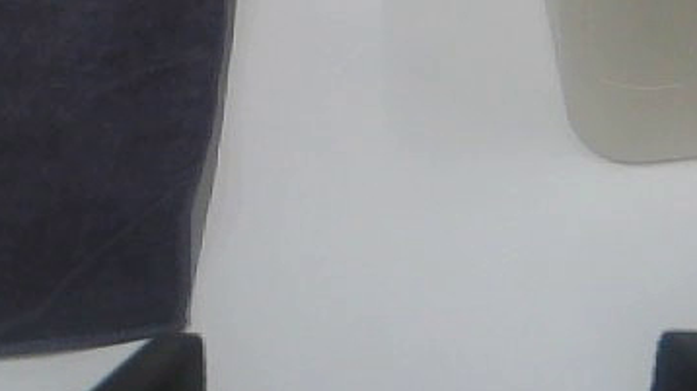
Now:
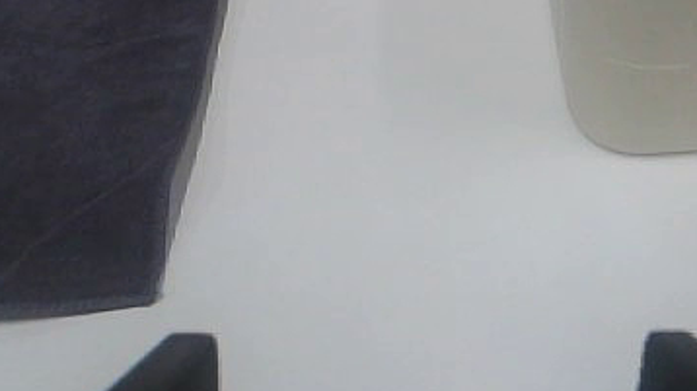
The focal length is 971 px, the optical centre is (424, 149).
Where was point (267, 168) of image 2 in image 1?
[282, 193]
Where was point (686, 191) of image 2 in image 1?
[683, 200]
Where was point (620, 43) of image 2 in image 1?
[614, 69]
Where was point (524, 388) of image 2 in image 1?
out of view
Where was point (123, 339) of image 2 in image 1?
hidden
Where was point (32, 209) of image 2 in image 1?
[62, 244]
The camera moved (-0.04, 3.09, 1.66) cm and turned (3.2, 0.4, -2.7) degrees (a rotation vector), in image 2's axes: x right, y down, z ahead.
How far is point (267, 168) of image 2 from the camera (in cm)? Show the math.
Match in image 1: (282, 193)
Lens distortion: small
Corrected for the turn = (282, 193) rotated by (-3.2, -0.4, 2.7) degrees = (271, 241)
Shift in y = 241 - 168 = 73 px
Pixels from centre = 241 - 149 = 92 px
Depth = (focal length * move down - pixels from centre * move ahead) / shift = (971 * 3.09 - 92 * 1.66) / 73 = (3000.39 - 152.72) / 73 = 2847.67 / 73 = 39.0 cm
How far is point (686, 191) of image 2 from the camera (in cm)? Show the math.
Match in image 1: (683, 200)
Lens distortion: small
Corrected for the turn = (683, 200) rotated by (-3.2, -0.4, 2.7) degrees = (673, 266)
Shift in y = 266 - 191 = 75 px
Pixels from centre = 266 - 149 = 117 px
Depth = (focal length * move down - pixels from centre * move ahead) / shift = (971 * 3.09 - 117 * 1.66) / 75 = (3000.39 - 194.22) / 75 = 2806.17 / 75 = 37.4 cm
